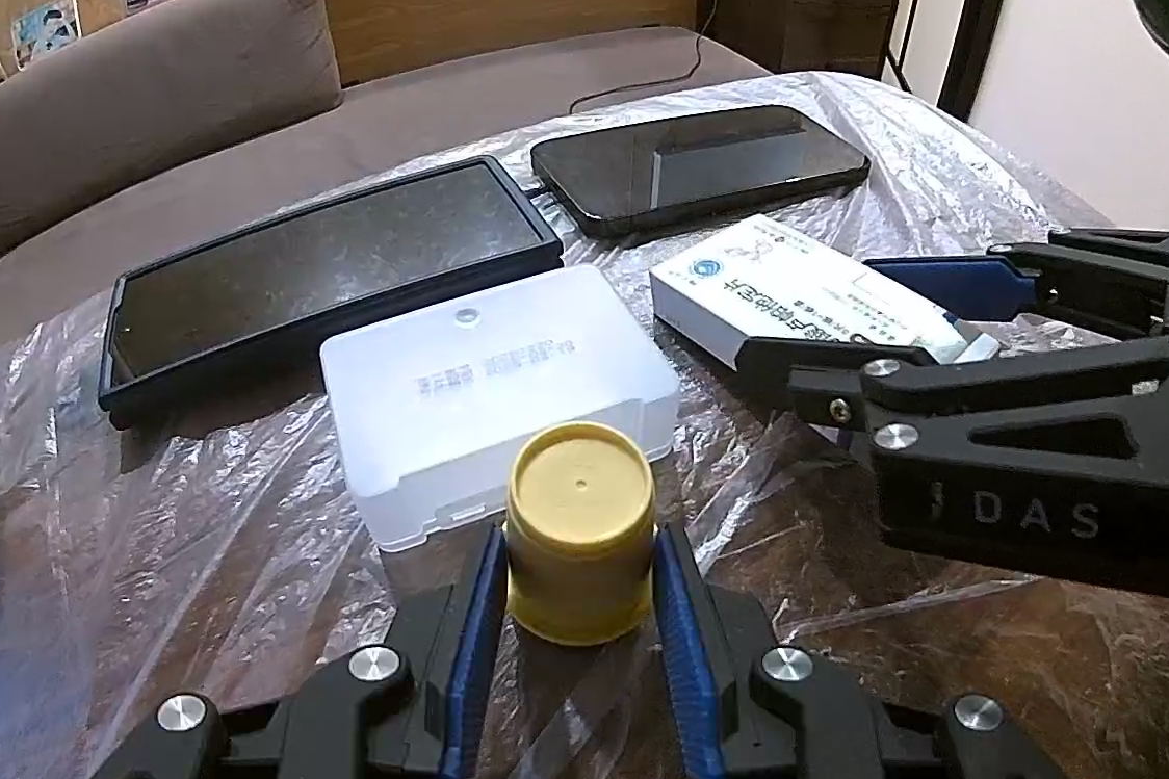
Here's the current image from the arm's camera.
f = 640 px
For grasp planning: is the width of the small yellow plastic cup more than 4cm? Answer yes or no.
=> no
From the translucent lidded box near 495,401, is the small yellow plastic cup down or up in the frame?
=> down
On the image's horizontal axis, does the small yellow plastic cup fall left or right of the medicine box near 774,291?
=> left
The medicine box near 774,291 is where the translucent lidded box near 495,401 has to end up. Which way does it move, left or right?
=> right
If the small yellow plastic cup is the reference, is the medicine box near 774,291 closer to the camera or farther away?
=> farther
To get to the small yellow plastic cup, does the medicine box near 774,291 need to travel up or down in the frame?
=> down
